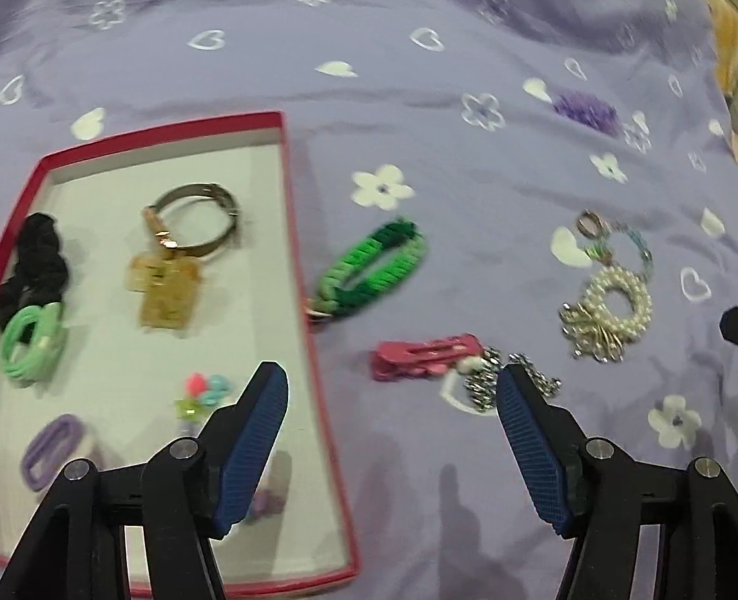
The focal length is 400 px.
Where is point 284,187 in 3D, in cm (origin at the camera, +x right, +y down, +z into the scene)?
(-5.4, -7.0, 24.2)

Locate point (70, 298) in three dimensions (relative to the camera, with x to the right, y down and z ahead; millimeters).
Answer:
(-188, 3, 199)

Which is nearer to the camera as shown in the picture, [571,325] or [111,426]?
[111,426]

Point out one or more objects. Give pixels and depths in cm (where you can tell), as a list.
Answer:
- green braided bracelet (371, 267)
- pink clip (425, 353): 20.5 cm
- watch (196, 218): 24.0 cm
- red-rimmed tray (298, 257)
- silver chain (485, 383)
- pearl bracelet (610, 311)

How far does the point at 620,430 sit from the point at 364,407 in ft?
0.490

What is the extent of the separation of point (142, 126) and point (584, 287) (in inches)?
15.03

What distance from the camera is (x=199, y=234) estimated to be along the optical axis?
234 mm

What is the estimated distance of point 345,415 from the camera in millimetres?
186

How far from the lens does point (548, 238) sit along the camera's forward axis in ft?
0.894

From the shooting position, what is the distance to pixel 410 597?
0.429 feet

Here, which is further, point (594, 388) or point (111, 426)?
point (594, 388)

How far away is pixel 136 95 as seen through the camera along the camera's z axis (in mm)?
292

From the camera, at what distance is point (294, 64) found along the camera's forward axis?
0.324 m

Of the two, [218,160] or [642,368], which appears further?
[218,160]

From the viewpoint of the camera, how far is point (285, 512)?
0.503 ft

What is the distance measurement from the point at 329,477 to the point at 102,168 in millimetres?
285

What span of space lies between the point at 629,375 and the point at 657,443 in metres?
0.051

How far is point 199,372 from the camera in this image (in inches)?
7.35
